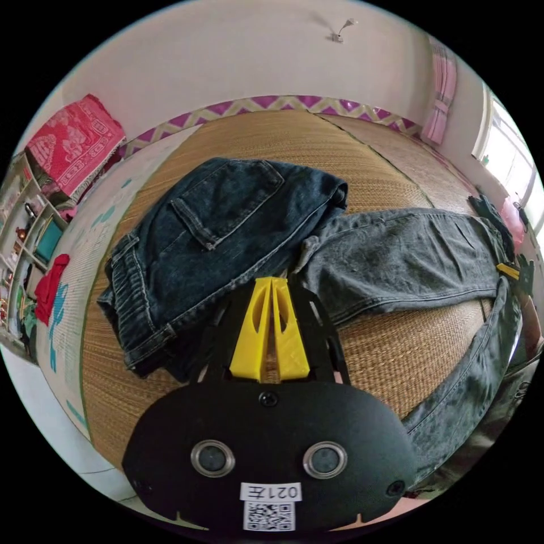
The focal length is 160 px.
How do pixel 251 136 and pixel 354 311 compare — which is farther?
pixel 251 136

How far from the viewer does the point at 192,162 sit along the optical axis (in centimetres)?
55.2

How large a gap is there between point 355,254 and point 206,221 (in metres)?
0.266

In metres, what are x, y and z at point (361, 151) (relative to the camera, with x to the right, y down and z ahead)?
(0.395, -0.568, 0.531)

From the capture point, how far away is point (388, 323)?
21.4 centimetres

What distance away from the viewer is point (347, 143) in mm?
581

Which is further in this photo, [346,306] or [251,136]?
[251,136]

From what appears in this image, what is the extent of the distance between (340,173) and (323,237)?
31.4 centimetres

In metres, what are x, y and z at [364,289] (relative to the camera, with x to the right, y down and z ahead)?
(0.144, 0.021, 0.232)

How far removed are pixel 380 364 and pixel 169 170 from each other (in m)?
0.981

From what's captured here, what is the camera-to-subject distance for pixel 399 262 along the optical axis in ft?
0.830

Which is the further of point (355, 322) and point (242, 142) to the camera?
point (242, 142)

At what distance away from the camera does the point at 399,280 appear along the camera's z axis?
0.781ft

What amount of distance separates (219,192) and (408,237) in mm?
411

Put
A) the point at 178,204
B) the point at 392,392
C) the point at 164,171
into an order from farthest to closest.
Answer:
1. the point at 164,171
2. the point at 178,204
3. the point at 392,392

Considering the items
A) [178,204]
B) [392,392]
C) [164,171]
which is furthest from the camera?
[164,171]

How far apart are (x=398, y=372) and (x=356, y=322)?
4.43 inches

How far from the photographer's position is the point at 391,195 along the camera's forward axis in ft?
1.193

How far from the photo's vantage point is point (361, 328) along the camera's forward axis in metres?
0.215

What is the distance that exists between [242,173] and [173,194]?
0.160 metres

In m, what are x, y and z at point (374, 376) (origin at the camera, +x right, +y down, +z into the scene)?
(0.147, 0.147, 0.181)

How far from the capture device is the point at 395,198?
0.358 m

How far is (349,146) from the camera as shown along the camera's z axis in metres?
0.554
